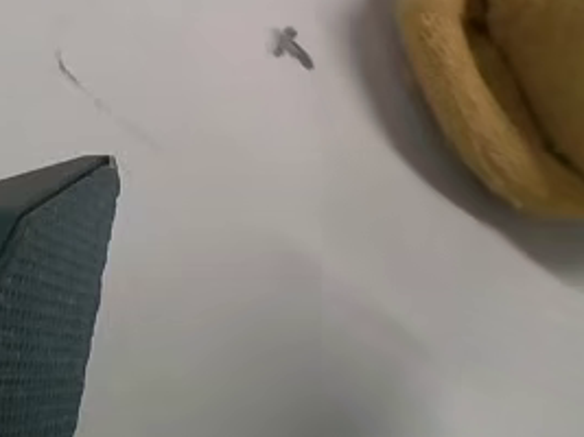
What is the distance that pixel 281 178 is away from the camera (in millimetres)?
126

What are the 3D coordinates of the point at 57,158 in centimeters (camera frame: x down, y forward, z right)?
(-0.8, 11.2, -3.0)

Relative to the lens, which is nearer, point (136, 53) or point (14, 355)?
point (14, 355)

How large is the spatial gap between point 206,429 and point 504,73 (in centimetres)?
8.1

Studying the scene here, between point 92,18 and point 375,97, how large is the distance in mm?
47

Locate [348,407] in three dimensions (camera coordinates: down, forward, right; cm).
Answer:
(2.4, 11.3, 0.7)

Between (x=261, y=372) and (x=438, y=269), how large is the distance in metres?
0.03

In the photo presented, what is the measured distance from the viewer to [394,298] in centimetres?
12.4

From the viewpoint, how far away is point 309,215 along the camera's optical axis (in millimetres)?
125

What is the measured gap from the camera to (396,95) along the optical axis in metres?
0.14

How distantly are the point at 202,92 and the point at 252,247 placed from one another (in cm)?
2.5

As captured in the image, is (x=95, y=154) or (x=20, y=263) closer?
(x=20, y=263)

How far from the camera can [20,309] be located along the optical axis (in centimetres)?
7.3

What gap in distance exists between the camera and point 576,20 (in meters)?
0.14

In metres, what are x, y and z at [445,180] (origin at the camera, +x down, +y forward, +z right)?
(-0.006, 0.139, 0.025)

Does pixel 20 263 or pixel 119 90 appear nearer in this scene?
pixel 20 263

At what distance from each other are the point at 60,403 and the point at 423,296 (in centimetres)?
5.8

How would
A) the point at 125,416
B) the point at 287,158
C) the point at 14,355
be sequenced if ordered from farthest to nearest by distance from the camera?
1. the point at 287,158
2. the point at 125,416
3. the point at 14,355

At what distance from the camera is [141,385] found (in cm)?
10.2

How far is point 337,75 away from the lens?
14.0cm

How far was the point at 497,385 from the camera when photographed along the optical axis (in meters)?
0.12

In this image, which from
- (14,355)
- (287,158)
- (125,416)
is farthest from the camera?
(287,158)

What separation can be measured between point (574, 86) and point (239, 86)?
0.05 meters
